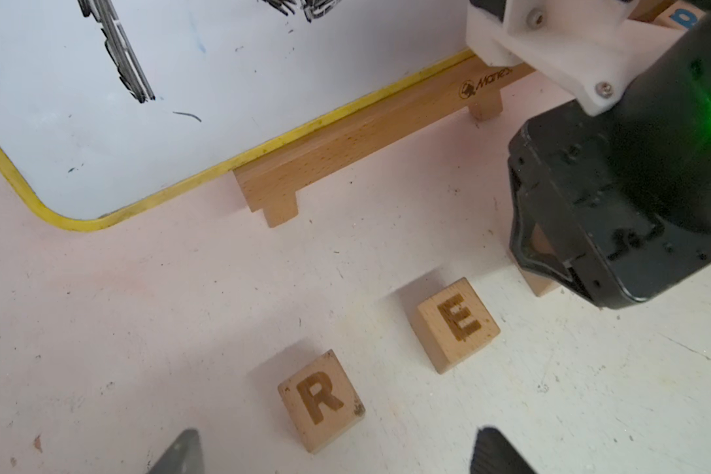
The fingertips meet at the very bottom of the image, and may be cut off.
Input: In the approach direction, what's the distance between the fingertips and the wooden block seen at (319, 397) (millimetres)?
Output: 74
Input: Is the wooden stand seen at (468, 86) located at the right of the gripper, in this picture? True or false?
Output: true
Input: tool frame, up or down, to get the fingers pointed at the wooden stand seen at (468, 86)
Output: up
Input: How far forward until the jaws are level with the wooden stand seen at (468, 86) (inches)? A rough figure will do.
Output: 7
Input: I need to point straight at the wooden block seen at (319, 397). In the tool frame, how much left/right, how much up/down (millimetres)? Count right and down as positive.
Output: (-7, 68)
